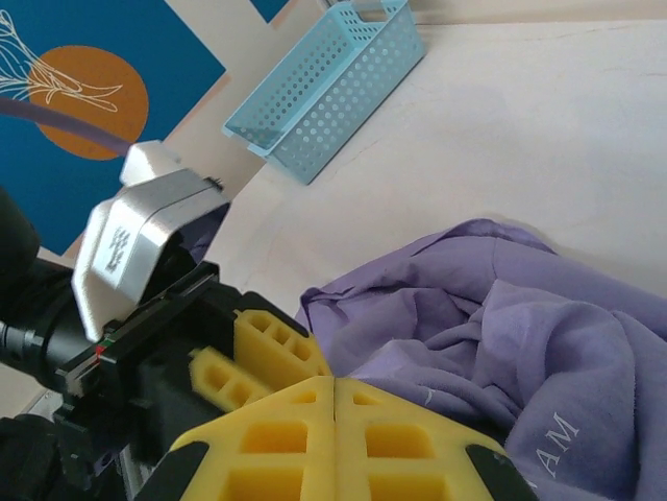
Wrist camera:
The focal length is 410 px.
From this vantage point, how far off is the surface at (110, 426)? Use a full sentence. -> The camera sees the surface at (110, 426) at a depth of 160 mm.
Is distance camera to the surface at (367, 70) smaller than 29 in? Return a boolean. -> True
